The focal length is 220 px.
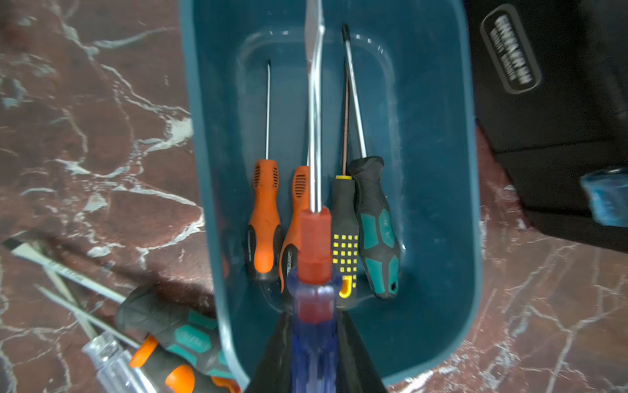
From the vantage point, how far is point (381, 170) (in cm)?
17.9

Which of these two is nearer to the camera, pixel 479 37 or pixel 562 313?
pixel 479 37

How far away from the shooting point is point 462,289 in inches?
6.63

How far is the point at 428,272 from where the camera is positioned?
19.5 centimetres

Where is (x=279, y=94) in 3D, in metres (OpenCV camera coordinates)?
(-0.026, -0.074, 0.171)

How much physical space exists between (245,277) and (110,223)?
102 mm

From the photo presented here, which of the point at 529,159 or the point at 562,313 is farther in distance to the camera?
the point at 562,313

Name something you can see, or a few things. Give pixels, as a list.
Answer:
- storage box (442, 170)
- screwdriver (314, 245)

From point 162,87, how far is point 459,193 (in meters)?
0.230

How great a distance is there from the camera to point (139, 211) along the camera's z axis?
0.524 feet

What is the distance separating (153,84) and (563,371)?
511 millimetres

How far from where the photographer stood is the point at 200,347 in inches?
5.79

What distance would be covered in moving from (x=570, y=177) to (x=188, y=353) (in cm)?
32.4

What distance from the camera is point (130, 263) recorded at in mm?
160

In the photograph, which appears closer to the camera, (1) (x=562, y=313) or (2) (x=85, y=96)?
(2) (x=85, y=96)

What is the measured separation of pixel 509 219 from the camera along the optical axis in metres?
0.237

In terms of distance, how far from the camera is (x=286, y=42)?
16.9 centimetres

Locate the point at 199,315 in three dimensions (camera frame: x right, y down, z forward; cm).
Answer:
(-8.1, 8.0, 15.7)
